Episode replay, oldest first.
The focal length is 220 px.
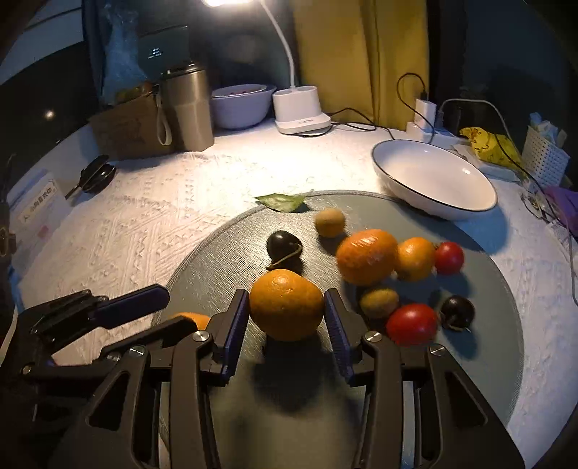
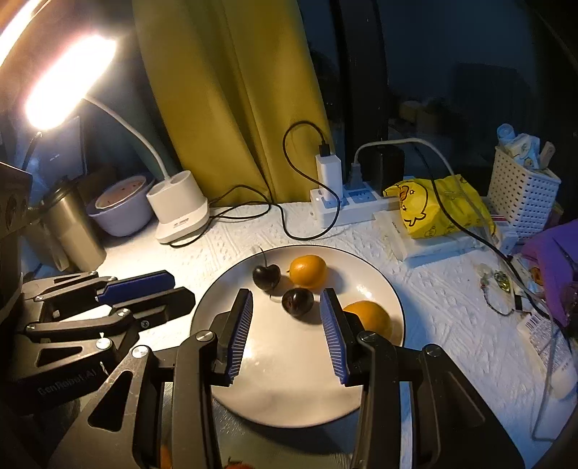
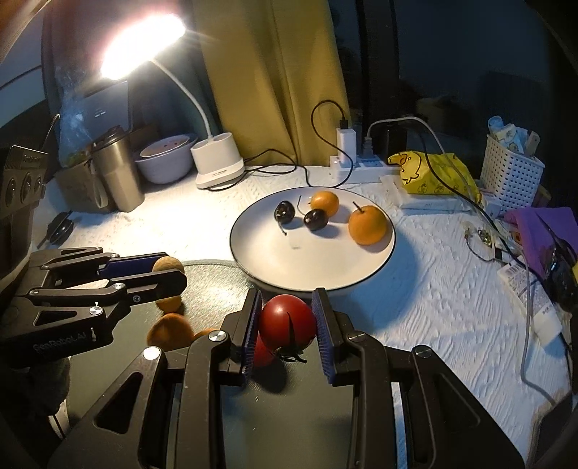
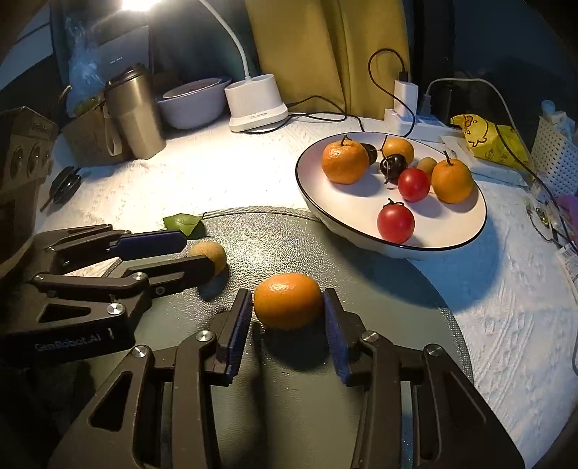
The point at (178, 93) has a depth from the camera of 0.345 meters.
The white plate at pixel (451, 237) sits 0.136 meters from the camera.
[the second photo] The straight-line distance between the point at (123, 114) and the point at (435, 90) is 0.547 meters.
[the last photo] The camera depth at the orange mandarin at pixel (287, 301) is 0.103 meters.
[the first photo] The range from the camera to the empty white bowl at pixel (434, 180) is 0.240 meters.
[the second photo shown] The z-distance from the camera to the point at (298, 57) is 0.195 meters.
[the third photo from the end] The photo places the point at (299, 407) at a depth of 0.122 meters.
